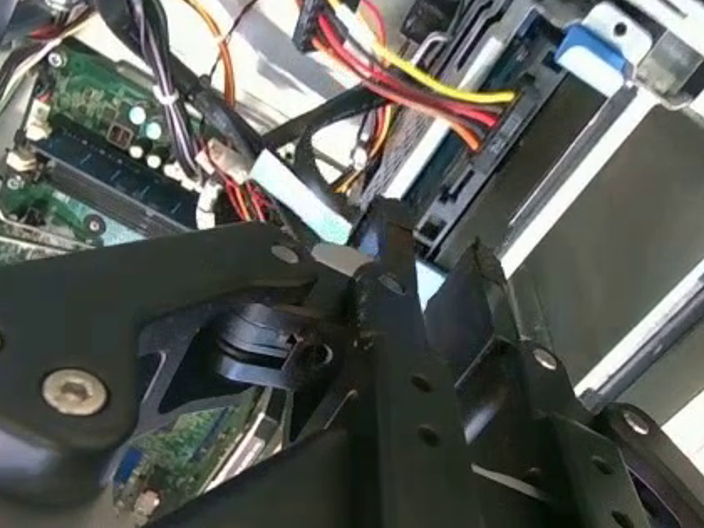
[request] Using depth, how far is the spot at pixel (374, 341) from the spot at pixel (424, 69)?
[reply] 0.159 metres
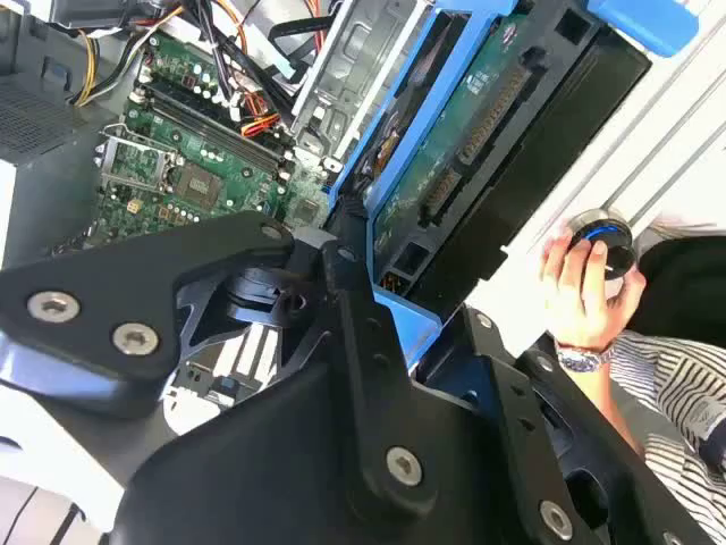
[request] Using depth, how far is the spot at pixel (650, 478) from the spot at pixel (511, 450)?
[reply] 0.037 metres
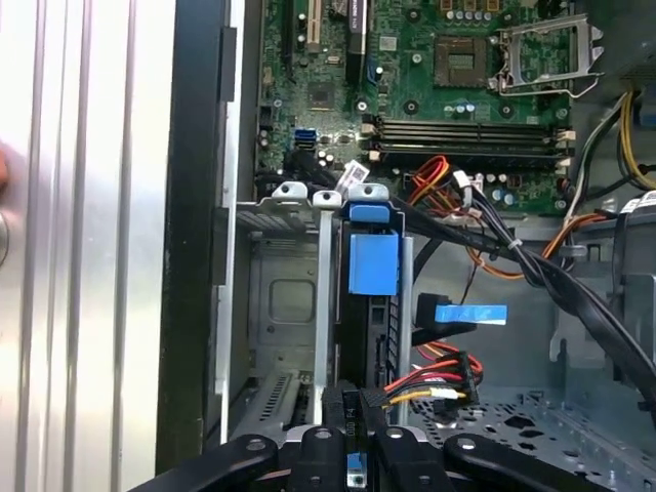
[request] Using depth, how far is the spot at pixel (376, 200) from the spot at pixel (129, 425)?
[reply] 0.294 metres
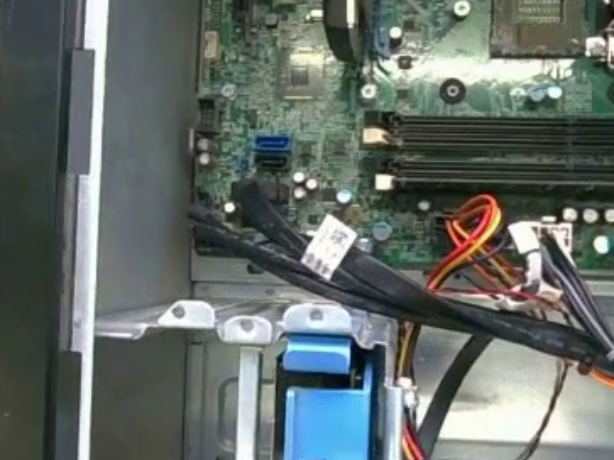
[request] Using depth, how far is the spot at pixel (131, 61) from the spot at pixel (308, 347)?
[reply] 0.123 metres
